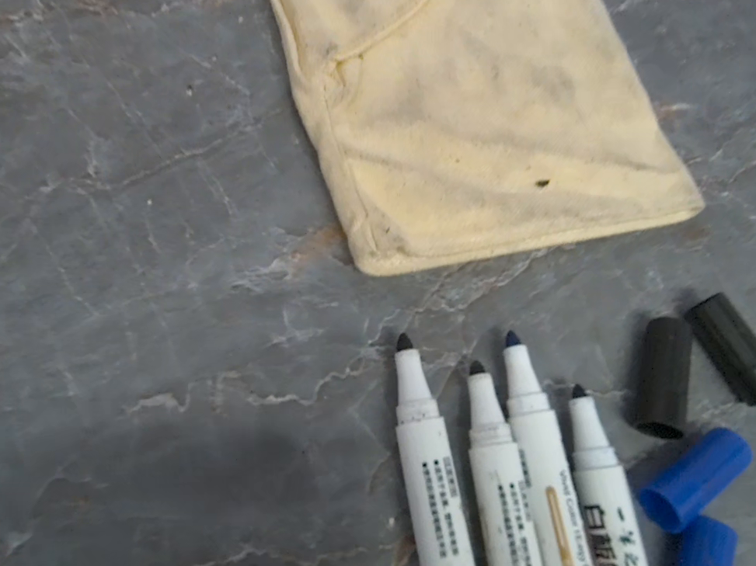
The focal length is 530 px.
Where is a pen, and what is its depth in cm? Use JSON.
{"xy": [439, 516], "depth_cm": 13.4}
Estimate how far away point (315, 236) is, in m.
0.16
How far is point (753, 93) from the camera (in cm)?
22.2
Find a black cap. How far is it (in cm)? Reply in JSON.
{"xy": [750, 370], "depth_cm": 16.7}
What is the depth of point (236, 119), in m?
0.17
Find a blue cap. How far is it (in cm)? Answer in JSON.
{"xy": [672, 500], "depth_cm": 14.6}
